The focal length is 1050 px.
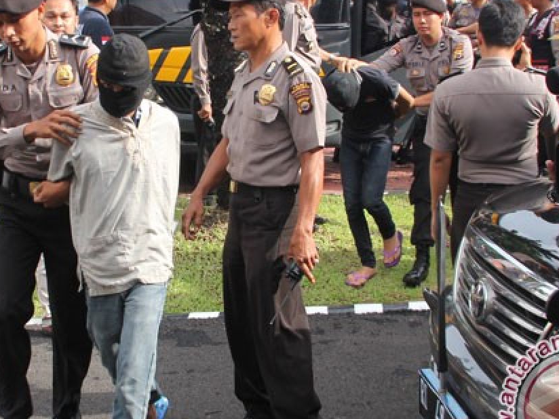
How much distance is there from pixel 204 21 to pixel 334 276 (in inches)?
97.3

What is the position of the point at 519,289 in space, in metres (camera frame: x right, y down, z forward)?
(0.78, 0.26, 3.42)

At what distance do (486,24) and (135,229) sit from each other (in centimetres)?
222

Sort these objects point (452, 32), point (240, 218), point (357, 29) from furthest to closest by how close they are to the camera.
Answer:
1. point (357, 29)
2. point (452, 32)
3. point (240, 218)

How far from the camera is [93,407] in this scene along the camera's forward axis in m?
5.02

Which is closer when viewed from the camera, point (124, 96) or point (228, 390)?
point (124, 96)

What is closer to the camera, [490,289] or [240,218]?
[490,289]

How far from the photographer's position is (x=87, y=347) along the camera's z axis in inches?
182

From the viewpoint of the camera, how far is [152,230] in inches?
159

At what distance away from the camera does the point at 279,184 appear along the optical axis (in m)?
4.19

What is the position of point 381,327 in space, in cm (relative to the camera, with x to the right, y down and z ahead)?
(60, 70, 621)

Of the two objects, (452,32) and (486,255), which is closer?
(486,255)

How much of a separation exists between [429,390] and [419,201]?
11.7ft

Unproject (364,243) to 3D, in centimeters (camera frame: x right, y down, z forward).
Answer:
(58, 23, 718)

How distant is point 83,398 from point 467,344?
2.18 meters

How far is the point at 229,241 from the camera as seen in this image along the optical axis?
4417 millimetres

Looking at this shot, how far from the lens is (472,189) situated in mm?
5333

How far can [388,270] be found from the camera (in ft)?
24.6

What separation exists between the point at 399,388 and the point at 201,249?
3129 millimetres

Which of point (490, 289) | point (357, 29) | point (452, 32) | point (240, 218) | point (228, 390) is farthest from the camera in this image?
point (357, 29)

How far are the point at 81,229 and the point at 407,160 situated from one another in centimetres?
755

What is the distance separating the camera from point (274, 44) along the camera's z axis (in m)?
4.25

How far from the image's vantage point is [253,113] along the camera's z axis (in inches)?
165
